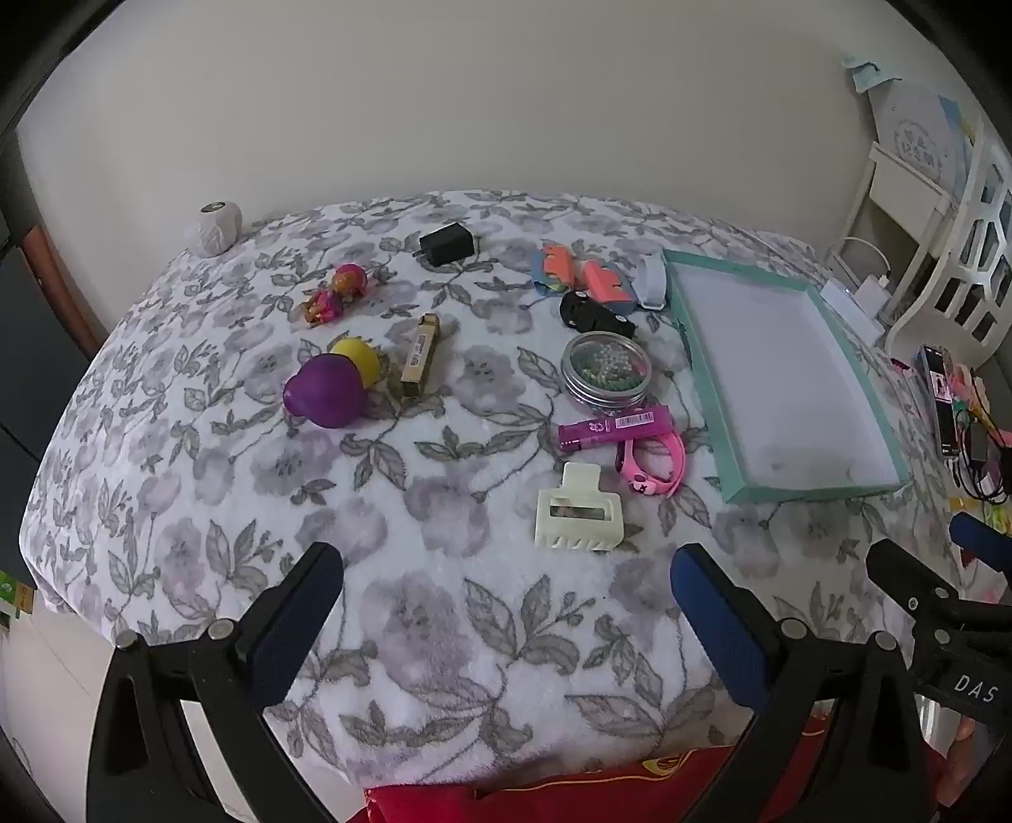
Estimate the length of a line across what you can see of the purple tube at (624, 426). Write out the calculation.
Physical size ≈ 8.1 cm
Edges: (558, 441), (671, 417)
Size in pixels = √((671 − 558)² + (441 − 417)²) = 116 px
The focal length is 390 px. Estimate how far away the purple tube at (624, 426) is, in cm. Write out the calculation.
Distance = focal length × physical size ÷ size in pixels = 390 × 8.1 ÷ 116 = 27.2 cm
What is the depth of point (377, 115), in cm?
43.9
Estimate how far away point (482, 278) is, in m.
0.392
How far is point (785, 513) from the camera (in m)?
0.242
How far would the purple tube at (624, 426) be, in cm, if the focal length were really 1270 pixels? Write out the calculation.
Distance = focal length × physical size ÷ size in pixels = 1270 × 8.1 ÷ 116 = 88.7 cm
